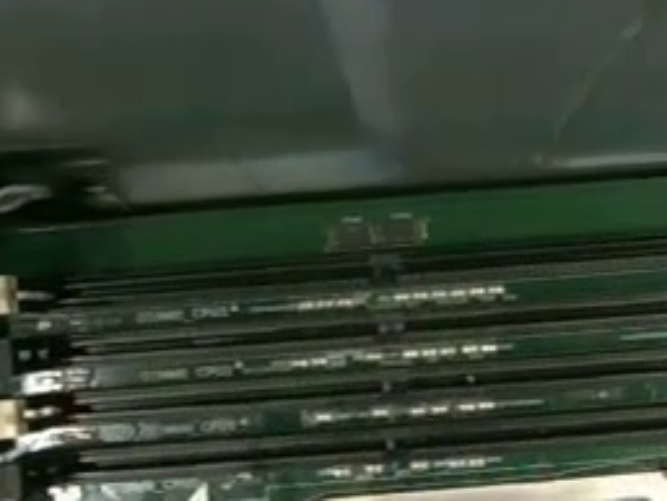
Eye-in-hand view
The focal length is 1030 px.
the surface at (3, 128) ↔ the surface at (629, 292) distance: 11 centimeters
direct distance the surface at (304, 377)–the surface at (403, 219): 3 centimeters
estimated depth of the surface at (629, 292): 18 centimeters
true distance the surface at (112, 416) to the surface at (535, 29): 12 centimeters
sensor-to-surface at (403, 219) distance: 18 centimeters
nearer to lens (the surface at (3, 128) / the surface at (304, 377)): the surface at (3, 128)
